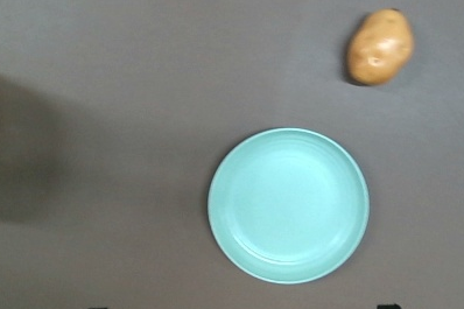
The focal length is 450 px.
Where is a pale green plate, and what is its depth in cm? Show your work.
Pixel: (288, 204)
Edge pixels: (208, 206), (368, 206)
Apparent size = 368 − 208 = 160 px
Actual size ≈ 20.1 cm
Depth = focal length × actual size / apparent size = 450 × 20.1 / 160 = 56.5 cm
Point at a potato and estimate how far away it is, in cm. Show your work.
Pixel: (380, 46)
Edge pixels: (356, 81), (404, 15)
Apparent size = √((404 − 356)² + (81 − 15)²) = 82 px
Actual size ≈ 9.3 cm
Depth = focal length × actual size / apparent size = 450 × 9.3 / 82 = 51.0 cm
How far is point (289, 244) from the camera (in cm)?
58.0
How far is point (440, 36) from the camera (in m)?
0.562
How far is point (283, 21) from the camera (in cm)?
55.8
